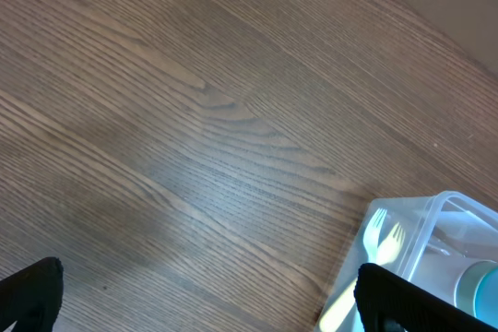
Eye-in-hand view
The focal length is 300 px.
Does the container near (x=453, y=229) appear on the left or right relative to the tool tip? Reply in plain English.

Right, as far as I can tell.

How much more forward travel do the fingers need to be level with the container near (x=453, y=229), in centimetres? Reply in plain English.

20.7 centimeters from the fingertips.

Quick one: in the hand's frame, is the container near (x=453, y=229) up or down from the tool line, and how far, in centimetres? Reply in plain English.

Move 14.4 centimeters down.

